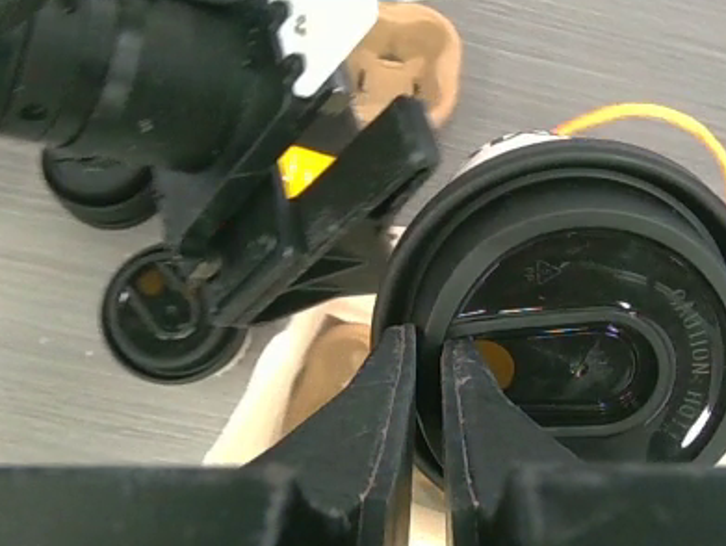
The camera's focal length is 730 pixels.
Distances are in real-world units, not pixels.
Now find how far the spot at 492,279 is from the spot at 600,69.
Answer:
0.538 m
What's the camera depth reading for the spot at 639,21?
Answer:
0.628 m
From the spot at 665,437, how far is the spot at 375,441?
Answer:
0.088 m
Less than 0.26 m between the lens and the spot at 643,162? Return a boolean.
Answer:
true
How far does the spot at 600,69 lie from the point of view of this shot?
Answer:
0.617 m
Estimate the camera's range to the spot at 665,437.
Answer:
0.150 m
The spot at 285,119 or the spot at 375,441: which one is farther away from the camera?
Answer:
the spot at 285,119
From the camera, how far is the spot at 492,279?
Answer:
0.144 m
